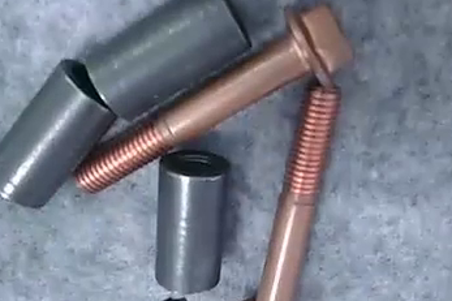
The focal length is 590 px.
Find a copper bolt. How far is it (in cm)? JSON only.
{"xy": [315, 47], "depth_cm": 12.6}
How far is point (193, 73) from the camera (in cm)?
13.0
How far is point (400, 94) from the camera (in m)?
0.147
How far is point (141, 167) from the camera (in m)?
0.149
